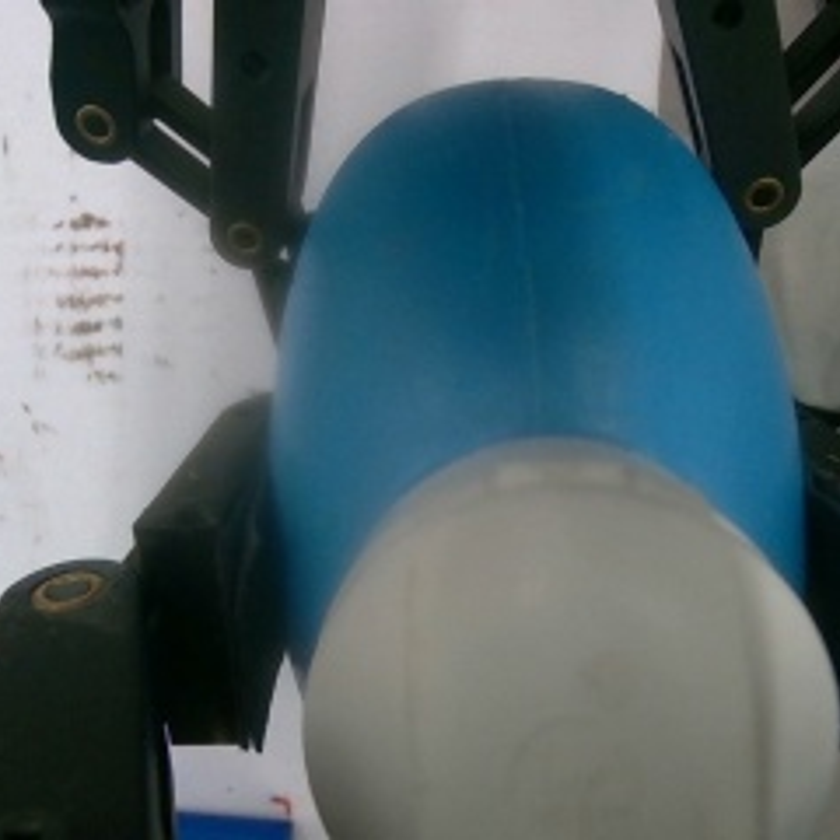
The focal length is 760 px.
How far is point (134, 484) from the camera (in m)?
0.336
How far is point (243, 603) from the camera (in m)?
0.074
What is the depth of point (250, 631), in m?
0.076
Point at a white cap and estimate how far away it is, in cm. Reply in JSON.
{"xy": [575, 677], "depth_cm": 5.2}
